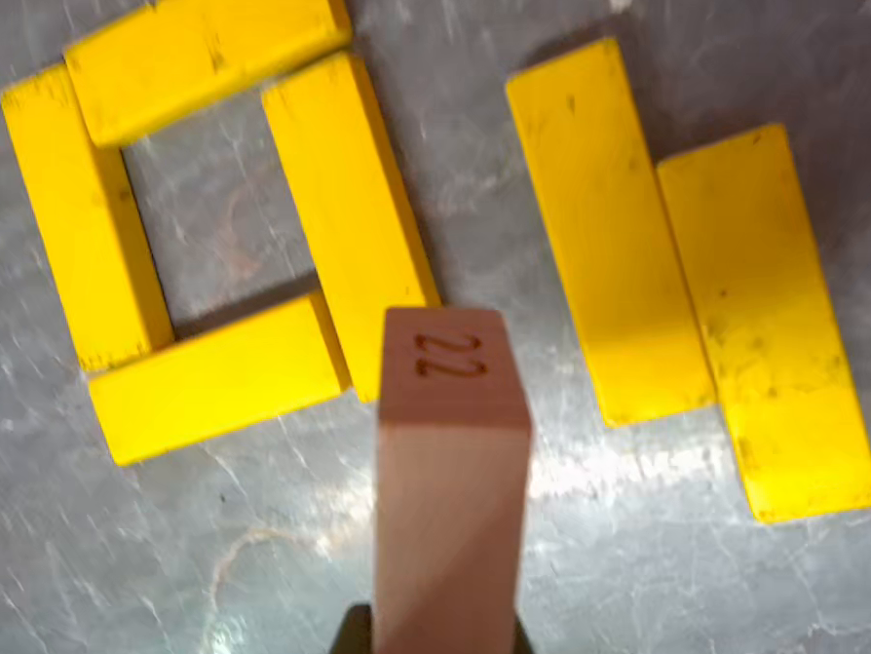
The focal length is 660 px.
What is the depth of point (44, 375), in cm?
24.6
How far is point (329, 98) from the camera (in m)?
0.187
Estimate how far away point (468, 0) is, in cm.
18.8
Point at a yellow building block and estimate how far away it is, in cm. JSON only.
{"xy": [729, 186], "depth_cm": 16.2}
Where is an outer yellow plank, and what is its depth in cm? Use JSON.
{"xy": [254, 369], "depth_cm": 20.4}
